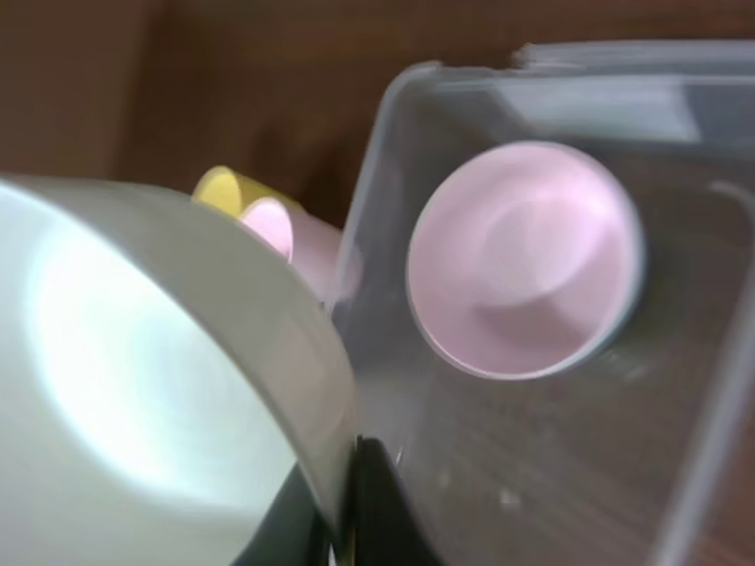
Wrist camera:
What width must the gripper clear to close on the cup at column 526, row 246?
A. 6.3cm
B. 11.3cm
B
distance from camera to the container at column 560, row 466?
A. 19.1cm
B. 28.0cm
B
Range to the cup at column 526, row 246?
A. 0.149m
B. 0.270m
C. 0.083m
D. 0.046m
B
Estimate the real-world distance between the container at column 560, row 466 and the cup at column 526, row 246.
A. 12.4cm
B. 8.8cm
A
